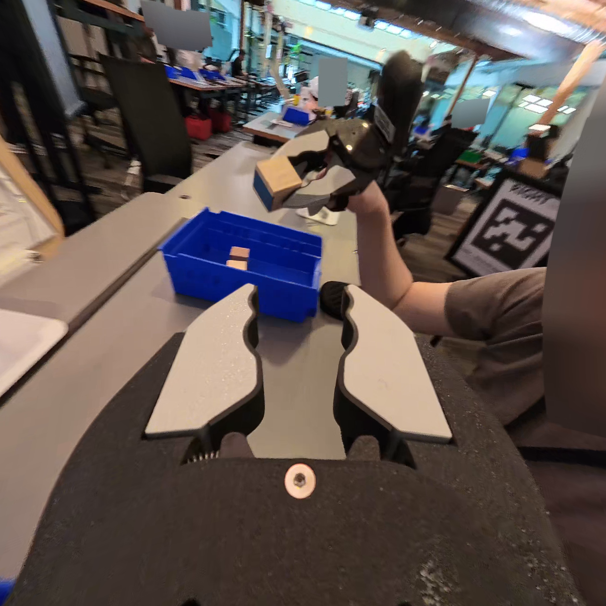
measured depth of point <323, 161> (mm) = 326
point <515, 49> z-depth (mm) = 4629
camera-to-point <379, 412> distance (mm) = 67
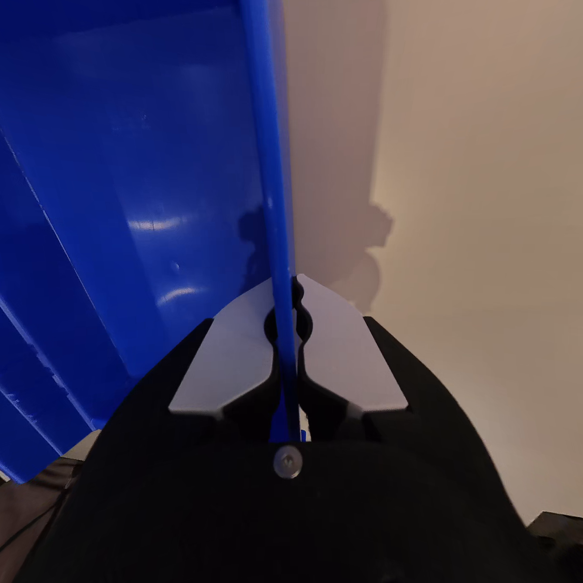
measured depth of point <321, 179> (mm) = 144
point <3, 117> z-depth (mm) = 152
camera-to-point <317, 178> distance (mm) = 144
